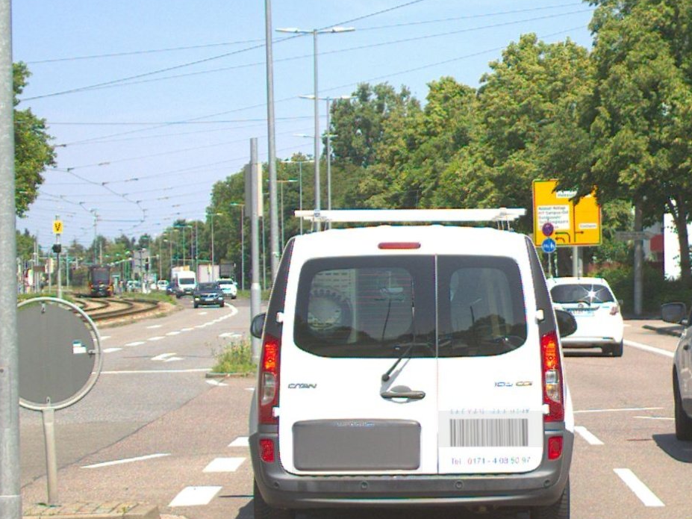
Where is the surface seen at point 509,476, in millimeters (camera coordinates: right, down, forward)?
(844, 1115, 13202)

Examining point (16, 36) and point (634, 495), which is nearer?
point (16, 36)

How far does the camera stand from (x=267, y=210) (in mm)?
39412

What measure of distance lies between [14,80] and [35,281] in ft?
3.81

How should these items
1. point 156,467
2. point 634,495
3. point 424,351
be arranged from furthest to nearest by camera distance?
point 156,467
point 634,495
point 424,351

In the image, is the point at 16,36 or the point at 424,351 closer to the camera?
the point at 424,351

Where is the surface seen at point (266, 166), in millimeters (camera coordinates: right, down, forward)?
(-1209, -1409, 39386)

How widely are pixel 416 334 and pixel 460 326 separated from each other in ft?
6.52

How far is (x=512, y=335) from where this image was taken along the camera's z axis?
13.7m

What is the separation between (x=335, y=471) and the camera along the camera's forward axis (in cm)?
1322

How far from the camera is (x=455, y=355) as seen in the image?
13133 millimetres

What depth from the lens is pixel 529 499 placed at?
43.1ft

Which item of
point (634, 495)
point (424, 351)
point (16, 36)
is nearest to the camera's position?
point (424, 351)

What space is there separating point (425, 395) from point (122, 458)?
26.8 ft

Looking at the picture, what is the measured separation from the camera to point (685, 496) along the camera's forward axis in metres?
17.0

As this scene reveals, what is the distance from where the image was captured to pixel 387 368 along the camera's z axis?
43.3ft

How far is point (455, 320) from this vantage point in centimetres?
1317

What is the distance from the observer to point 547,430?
13.2 m

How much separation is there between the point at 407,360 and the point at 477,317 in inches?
16.5

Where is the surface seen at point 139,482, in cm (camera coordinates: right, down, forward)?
(-148, 160, 1856)

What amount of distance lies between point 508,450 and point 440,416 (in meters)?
0.40

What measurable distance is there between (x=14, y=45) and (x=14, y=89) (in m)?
0.27
